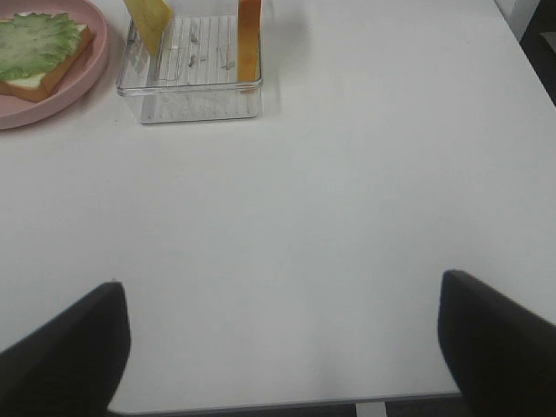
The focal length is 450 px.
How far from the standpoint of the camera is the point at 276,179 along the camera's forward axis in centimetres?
40.0

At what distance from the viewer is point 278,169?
40.6cm

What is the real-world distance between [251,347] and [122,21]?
16.28 inches

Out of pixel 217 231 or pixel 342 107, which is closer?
pixel 217 231

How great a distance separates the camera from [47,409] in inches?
3.25

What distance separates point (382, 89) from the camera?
45.7 cm

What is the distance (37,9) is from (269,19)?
271 mm

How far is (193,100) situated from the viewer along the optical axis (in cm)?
41.9

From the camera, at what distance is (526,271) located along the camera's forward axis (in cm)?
34.7

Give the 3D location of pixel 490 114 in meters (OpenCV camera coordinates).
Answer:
(0.202, -0.090, 0.433)

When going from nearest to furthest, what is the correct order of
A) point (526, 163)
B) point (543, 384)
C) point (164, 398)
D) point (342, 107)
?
point (543, 384) → point (164, 398) → point (526, 163) → point (342, 107)

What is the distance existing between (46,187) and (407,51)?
1.259ft

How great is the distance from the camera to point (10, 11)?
52.3 centimetres

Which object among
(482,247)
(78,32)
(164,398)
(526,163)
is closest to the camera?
(164,398)

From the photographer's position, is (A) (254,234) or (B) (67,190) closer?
(A) (254,234)

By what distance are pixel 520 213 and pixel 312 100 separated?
0.697ft

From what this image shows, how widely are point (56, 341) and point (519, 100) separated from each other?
0.47 m

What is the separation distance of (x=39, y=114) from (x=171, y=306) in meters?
0.23

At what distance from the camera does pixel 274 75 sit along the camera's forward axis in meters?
0.47

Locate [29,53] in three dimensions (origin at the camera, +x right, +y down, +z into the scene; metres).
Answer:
(-0.253, -0.159, 0.462)

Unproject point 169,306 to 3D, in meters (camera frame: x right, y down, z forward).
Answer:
(-0.080, 0.072, 0.340)

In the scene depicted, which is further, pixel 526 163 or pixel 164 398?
pixel 526 163

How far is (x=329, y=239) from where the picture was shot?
366 millimetres
